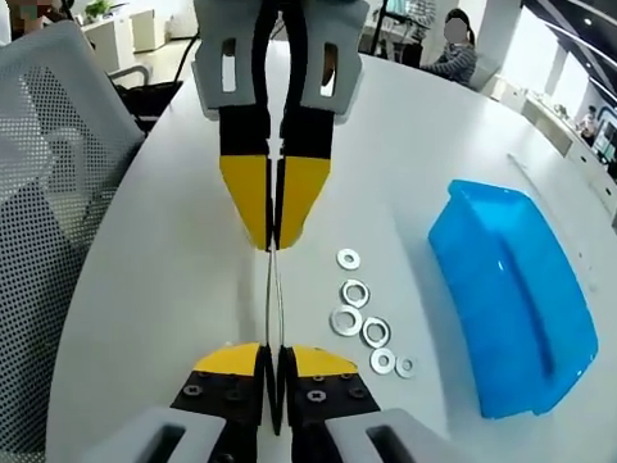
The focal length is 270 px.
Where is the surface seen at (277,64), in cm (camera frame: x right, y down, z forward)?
(-5.1, -31.5, 44.1)

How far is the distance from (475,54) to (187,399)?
2.382 m

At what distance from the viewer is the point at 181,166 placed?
0.691 feet

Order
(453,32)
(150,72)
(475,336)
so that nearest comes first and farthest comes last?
(475,336), (150,72), (453,32)

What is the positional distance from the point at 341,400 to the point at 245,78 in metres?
0.125

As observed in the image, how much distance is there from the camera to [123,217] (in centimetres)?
16.4

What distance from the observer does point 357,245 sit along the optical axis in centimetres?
18.9

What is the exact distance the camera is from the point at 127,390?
0.319 ft

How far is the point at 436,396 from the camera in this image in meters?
0.126

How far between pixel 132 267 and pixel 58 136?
5.36 inches

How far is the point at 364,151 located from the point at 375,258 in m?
0.136

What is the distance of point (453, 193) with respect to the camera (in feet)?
0.561

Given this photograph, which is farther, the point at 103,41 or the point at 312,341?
the point at 103,41

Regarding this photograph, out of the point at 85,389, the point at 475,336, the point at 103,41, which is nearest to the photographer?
the point at 85,389

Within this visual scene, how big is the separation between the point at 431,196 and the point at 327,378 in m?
0.217

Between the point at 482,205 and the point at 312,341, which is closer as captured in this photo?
the point at 312,341

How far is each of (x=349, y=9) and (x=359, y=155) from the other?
0.178 meters

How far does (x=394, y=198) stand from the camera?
0.761ft

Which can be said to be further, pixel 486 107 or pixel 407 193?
pixel 486 107

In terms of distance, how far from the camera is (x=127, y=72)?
0.759 meters

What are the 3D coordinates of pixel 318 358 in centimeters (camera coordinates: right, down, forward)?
(0.5, 5.0, 9.9)

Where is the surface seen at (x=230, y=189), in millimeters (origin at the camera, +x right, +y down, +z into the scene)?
(-34, -18, 113)

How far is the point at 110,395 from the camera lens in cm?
9.2
